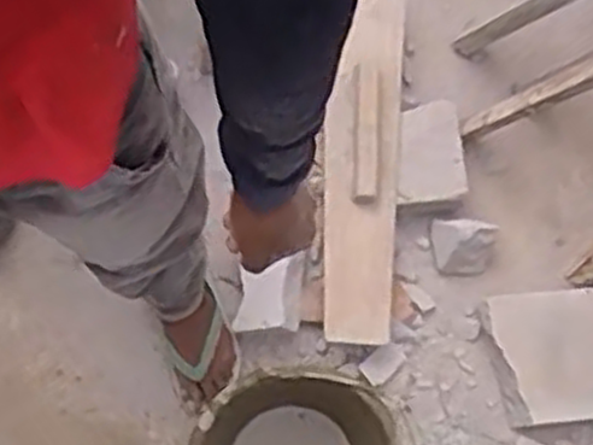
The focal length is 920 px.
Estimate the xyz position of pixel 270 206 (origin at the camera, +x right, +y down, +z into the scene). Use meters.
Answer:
(-0.019, -0.011, 0.654)

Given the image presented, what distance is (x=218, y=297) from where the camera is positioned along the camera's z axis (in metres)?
1.402

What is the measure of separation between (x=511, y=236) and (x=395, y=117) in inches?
10.36

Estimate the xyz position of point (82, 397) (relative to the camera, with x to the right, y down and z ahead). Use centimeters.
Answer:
(-32.5, 26.5, 136.0)

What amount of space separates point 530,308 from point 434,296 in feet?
0.471

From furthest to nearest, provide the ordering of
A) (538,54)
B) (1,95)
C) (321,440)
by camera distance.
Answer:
(538,54) > (321,440) > (1,95)

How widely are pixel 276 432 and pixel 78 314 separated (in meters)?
0.355

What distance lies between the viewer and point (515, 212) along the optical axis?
1490mm

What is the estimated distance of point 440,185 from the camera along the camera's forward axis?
56.08 inches

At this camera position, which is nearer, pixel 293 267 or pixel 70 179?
pixel 70 179

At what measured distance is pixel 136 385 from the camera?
1.369 metres

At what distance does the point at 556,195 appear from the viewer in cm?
152.9

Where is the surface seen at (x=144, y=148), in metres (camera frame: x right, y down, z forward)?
(-0.112, -0.053, 0.670)

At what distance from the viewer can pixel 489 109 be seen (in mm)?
1424

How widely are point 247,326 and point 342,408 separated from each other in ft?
0.712

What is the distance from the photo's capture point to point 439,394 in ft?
4.620

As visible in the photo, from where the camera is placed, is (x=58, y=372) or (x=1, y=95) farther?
(x=58, y=372)

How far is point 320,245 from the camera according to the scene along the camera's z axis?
140.0cm

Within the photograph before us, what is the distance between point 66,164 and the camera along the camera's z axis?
54.7 centimetres

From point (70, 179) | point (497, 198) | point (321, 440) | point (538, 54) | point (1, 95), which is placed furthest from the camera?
point (538, 54)

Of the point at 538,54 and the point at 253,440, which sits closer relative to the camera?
the point at 253,440

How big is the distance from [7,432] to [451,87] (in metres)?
0.891

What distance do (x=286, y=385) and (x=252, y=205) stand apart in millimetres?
613
